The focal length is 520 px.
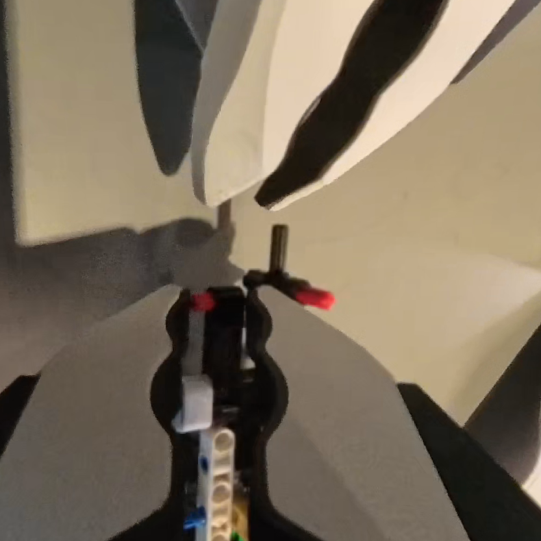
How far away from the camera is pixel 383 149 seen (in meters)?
0.21

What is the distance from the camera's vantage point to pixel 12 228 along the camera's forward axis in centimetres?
14.1

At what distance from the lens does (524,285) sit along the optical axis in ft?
0.91

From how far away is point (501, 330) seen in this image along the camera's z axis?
27.3cm

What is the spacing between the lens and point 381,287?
0.22 metres
